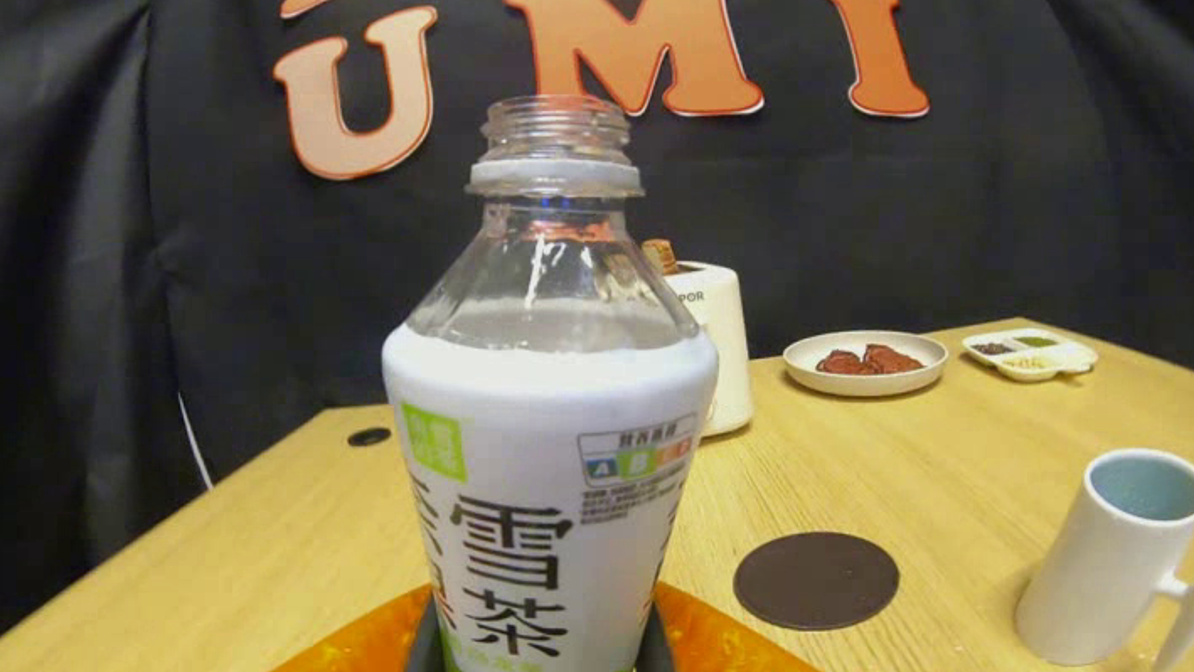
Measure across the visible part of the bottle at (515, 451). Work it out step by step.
True size ~ 5.1 cm
Edge pixels: (407, 473), (708, 413)
Size in the image = sqrt((708 - 407)**2 + (473 - 413)**2) = 307 px
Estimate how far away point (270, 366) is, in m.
0.813
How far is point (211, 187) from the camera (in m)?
0.756
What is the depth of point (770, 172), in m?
0.662
